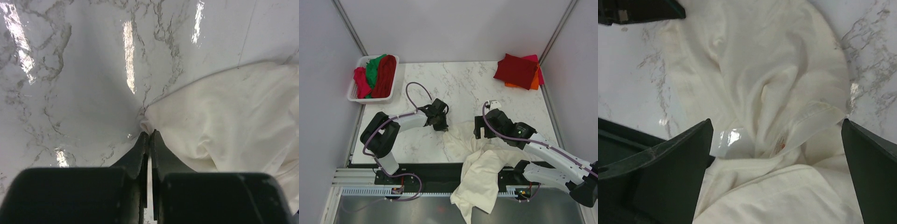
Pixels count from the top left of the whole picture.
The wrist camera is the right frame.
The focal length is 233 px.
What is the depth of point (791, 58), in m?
0.281
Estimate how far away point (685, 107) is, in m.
0.319
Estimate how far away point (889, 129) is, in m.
0.270
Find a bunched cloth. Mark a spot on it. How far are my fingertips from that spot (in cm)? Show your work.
Where the fingertips would meet: pixel (776, 125), depth ≈ 14.9 cm
Bunched cloth: pixel (762, 57), depth ≈ 28.8 cm
Forward = object depth - fingertip depth = 28.8 - 14.9 = 13.9 cm
Right of the fingertips ≈ -1.8 cm
Down from the fingertips ≈ -6.5 cm
Distance = √(forward² + right² + down²) = √(13.9² + (-1.8)² + (-6.5)²) = 15.4 cm
